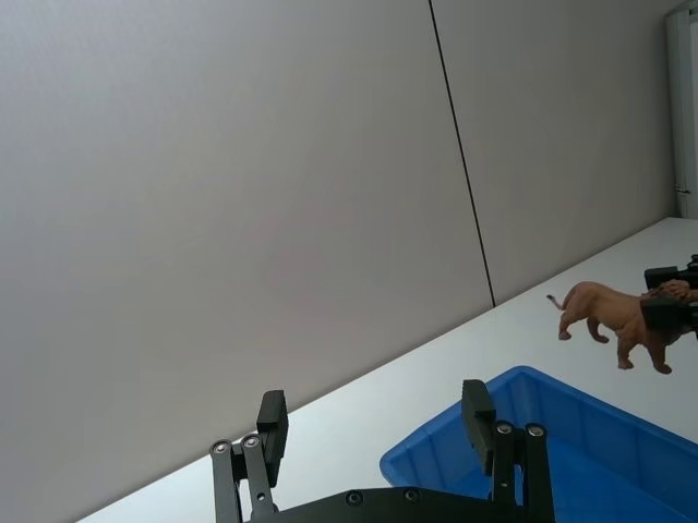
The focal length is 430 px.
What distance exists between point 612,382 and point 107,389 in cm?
55.2

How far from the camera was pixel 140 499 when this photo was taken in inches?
18.98

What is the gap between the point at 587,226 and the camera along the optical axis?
0.729 meters

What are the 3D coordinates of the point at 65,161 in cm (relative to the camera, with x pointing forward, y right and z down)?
(42.9, -28.7, -9.4)

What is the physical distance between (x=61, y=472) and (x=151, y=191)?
1.068ft

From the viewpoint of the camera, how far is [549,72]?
2.101ft

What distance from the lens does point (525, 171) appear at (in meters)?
0.658

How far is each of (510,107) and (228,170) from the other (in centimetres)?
41.7

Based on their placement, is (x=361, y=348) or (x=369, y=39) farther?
(x=361, y=348)

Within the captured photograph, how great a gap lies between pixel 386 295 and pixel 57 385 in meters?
0.400

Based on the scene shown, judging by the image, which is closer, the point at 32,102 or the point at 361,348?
the point at 32,102

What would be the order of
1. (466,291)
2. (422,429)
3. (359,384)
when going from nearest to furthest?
1. (422,429)
2. (359,384)
3. (466,291)

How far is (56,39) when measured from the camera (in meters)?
0.412

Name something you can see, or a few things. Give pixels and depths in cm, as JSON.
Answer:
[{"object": "box", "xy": [577, 418], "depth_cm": 36.6}]

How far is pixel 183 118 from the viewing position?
1.530 feet

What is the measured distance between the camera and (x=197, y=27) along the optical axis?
45.8cm

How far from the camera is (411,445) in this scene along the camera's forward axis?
14.09 inches

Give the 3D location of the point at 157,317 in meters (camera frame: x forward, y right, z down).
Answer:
(0.485, -0.219, 0.071)
